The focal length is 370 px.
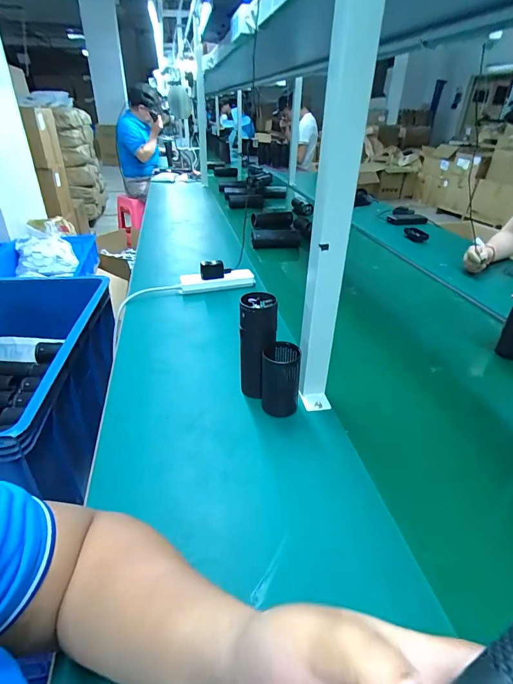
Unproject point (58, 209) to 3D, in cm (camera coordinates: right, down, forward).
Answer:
(-120.6, -80.9, 228.6)

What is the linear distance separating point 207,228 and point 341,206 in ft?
3.369

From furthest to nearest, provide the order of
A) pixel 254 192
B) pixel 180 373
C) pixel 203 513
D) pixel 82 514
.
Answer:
pixel 254 192 > pixel 180 373 > pixel 203 513 > pixel 82 514

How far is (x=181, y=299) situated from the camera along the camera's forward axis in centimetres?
90.6

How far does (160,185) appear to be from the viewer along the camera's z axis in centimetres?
226.5

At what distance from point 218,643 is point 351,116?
476 mm

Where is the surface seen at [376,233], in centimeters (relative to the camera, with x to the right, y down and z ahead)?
(48.5, -44.0, 151.8)

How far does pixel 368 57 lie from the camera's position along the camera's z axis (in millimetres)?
368

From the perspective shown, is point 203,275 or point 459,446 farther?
point 203,275

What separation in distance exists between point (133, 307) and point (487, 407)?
797 millimetres

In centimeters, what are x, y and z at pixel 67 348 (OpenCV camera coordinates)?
(-34.3, 1.2, 67.8)

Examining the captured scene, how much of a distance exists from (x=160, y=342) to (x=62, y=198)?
2.076 metres

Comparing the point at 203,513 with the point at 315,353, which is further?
the point at 315,353

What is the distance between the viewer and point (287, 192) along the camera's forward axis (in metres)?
2.006

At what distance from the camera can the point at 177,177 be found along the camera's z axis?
2.250 m

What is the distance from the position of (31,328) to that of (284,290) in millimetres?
765

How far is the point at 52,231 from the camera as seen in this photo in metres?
1.851

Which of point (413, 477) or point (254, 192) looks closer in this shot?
point (413, 477)

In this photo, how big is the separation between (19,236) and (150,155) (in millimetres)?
1059

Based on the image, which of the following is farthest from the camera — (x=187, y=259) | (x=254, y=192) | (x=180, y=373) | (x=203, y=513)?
(x=254, y=192)

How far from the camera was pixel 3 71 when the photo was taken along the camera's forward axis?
69.98 inches

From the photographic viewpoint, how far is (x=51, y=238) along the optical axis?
1.803m

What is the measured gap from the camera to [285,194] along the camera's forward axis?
6.577 feet
